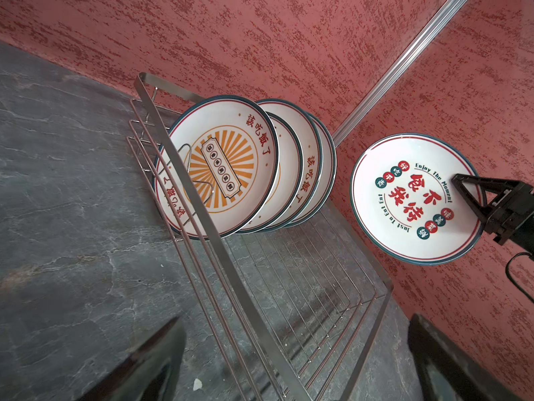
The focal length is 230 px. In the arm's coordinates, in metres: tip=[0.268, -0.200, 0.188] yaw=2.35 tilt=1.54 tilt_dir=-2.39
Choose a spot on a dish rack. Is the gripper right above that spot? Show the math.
Dish rack: pixel (302, 302)
Going straight down, the gripper lands: below the image
Error right in the image: about 0.166 m
Error up in the image: about 0.200 m
Image right, in the arm's axes = (cos(yaw), sin(yaw)) = (cos(2.35), sin(2.35)) = (-0.703, 0.711)
Image up, in the arm's axes = (-sin(yaw), cos(yaw)) = (-0.711, -0.703)
Move = error right * image right + error up * image up = 0.166 * (-0.703, 0.711) + 0.200 * (-0.711, -0.703) = (-0.259, -0.023) m
New position = tip + move = (0.268, -0.200) + (-0.259, -0.023) = (0.009, -0.223) m
Length of the move = sqrt((-0.259)^2 + (-0.023)^2) = 0.260 m
Lined up (within 0.02 m)? 0.260 >= 0.02, so no
